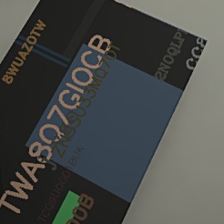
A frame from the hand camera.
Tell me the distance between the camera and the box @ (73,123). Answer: ~146 mm.
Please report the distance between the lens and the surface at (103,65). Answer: ~149 mm.
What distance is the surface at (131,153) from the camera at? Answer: ~142 mm.
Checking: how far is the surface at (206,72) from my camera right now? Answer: ~168 mm.
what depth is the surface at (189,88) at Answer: ~167 mm.
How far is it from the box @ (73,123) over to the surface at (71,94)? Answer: ~13 mm.
